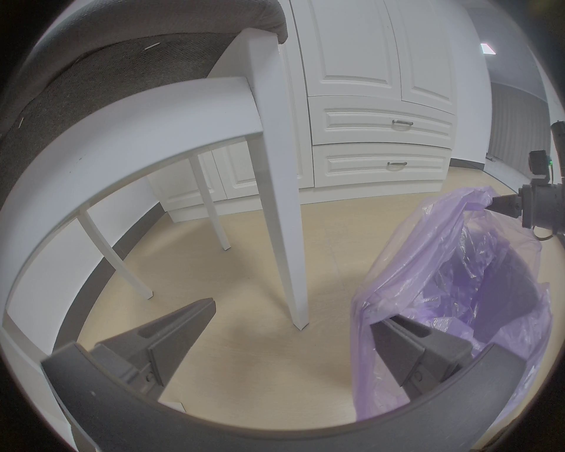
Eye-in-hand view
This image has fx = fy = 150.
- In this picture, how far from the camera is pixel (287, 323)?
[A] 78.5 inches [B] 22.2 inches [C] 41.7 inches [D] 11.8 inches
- D
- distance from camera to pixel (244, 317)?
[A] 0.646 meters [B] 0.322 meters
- B
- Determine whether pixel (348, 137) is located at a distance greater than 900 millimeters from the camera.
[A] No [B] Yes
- A
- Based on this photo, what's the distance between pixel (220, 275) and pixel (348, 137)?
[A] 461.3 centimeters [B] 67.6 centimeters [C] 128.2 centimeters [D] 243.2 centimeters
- B
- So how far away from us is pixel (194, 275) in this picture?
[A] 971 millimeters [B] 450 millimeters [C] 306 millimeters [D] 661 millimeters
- B
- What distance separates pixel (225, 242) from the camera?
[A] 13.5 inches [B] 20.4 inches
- B
